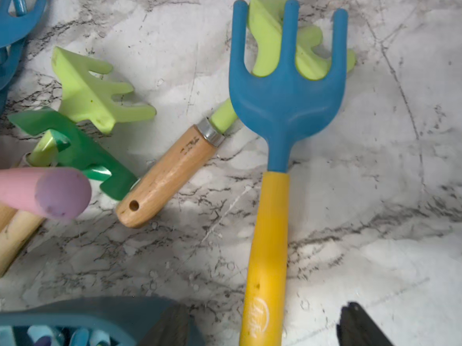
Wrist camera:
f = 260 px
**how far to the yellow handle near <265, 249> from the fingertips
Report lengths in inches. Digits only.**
2.4

